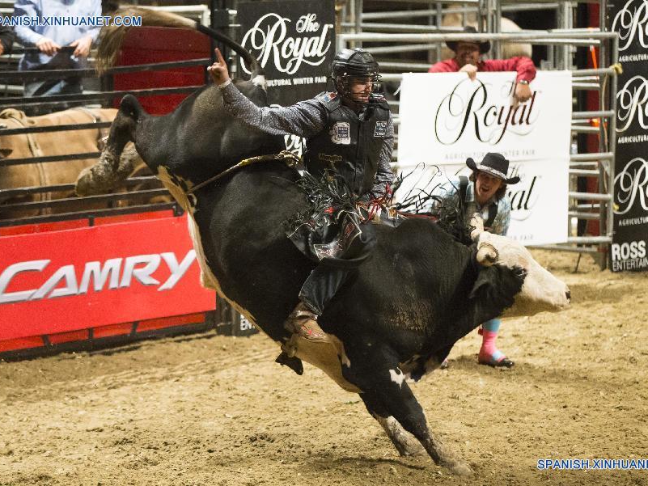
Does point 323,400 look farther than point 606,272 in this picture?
No

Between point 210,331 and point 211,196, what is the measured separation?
570 centimetres

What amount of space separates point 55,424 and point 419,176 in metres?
4.69

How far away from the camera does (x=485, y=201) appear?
11.2m

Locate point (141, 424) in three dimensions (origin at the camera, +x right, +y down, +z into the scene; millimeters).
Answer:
(-1011, 1007, 10454)

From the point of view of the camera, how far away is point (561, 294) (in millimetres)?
8429

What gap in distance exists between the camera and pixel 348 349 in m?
8.39

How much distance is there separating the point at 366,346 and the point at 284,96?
537 cm

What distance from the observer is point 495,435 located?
977 centimetres

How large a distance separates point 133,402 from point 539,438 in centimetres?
282

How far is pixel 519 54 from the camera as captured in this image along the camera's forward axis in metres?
20.5

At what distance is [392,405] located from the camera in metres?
8.35

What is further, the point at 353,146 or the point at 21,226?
the point at 21,226

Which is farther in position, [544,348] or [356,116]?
[544,348]

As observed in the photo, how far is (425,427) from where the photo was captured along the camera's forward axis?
840 cm

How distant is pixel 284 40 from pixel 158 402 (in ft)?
10.6

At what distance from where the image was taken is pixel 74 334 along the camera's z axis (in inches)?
510

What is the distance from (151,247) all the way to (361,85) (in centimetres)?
512

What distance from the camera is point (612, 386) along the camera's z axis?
456 inches

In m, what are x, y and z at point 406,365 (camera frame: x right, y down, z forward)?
(0.39, 0.57, 8.79)

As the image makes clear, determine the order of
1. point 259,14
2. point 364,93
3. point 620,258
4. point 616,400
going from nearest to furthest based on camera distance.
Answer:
point 364,93 → point 616,400 → point 259,14 → point 620,258

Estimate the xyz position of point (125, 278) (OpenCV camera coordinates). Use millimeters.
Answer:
(-1388, 249, 13183)

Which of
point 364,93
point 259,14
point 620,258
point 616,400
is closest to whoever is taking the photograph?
point 364,93
